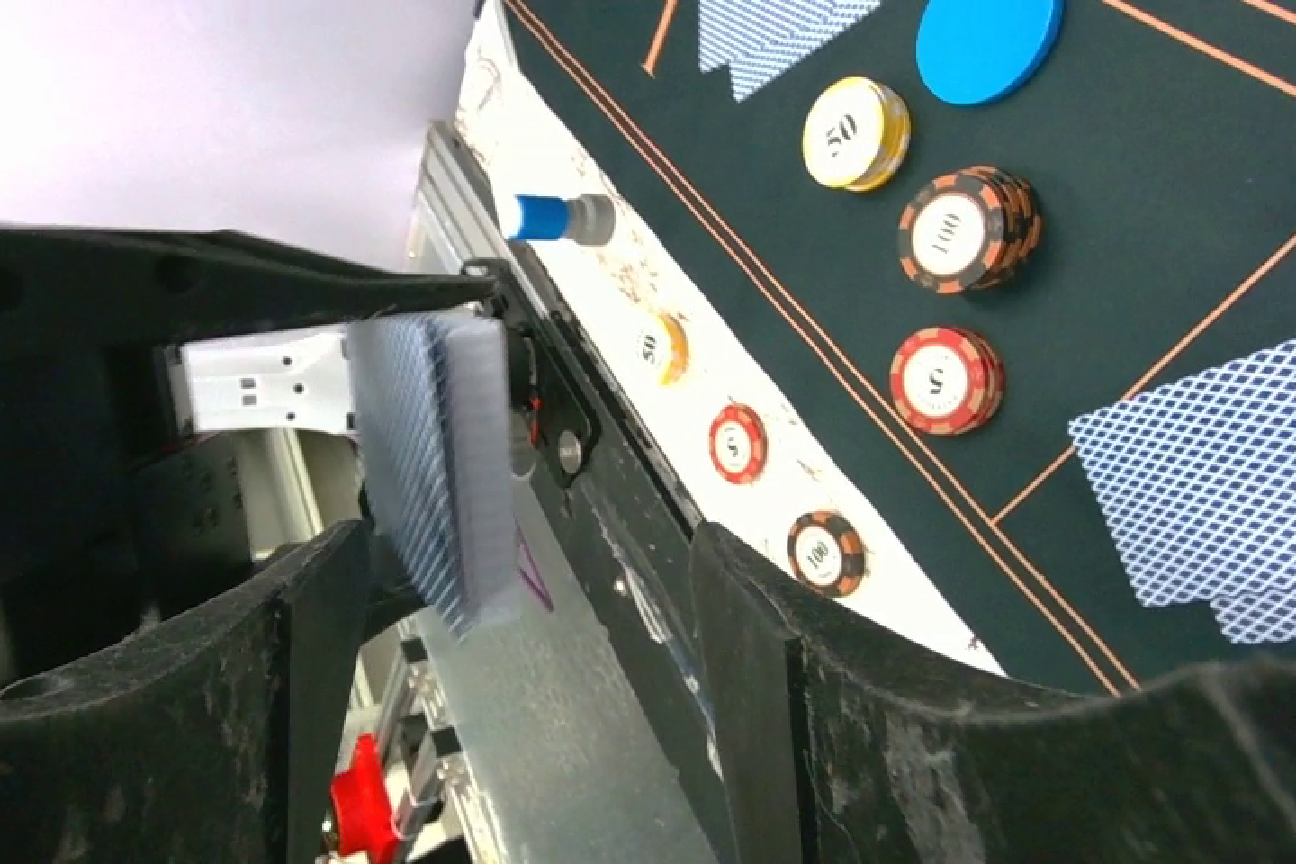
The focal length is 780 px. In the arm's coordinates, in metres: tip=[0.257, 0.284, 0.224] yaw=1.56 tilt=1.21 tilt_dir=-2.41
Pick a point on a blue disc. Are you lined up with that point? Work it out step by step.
Blue disc: pixel (983, 36)
Spot straight below the gripper: (1112, 453)
Error right in the picture ≈ -0.045 m
Error up in the picture ≈ 0.142 m
Picture right, in the arm's axes = (cos(yaw), sin(yaw)) = (cos(1.56), sin(1.56)) = (0.011, 1.000)
Picture up, in the arm's axes = (-sin(yaw), cos(yaw)) = (-1.000, 0.011)
Move = error right · picture right + error up · picture up = -0.045 · (0.011, 1.000) + 0.142 · (-1.000, 0.011) = (-0.142, -0.043) m
Goal = tip + move = (0.257, 0.284) + (-0.142, -0.043) = (0.115, 0.241) m
Length of the move = √((-0.142)² + (-0.043)²) = 0.148 m
Lined up (within 0.02 m)? 0.148 ≥ 0.02, so no
